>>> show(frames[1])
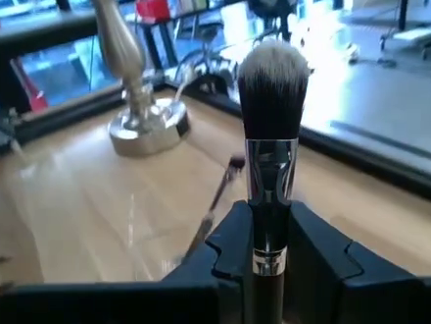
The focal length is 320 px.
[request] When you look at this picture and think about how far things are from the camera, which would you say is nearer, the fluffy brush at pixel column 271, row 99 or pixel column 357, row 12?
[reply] the fluffy brush at pixel column 271, row 99
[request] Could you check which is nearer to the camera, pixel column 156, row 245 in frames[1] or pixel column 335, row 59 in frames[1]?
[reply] pixel column 156, row 245 in frames[1]
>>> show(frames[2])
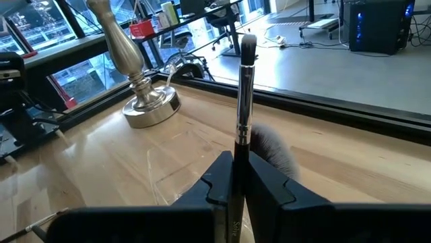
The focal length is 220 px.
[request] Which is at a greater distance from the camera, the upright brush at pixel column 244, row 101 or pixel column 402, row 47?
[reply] pixel column 402, row 47
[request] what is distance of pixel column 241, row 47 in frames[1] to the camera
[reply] approx. 367 centimeters
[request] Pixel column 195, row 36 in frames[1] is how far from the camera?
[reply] approx. 314 centimeters
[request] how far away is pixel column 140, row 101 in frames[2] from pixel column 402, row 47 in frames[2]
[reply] approx. 280 centimeters
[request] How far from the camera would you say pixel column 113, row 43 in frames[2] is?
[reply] approx. 41 centimeters
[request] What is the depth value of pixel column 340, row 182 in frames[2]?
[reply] approx. 23 centimeters
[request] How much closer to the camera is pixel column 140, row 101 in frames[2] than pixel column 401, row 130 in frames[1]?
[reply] 145 centimeters
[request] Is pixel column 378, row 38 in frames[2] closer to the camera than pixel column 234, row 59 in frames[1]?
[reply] yep
